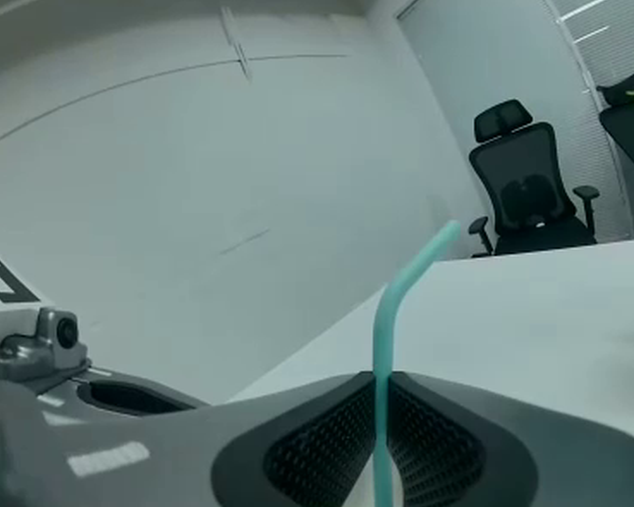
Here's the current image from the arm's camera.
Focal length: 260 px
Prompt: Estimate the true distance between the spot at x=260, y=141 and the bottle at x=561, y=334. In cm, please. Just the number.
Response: no bottle in this image

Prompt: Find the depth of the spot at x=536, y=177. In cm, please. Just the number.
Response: 103

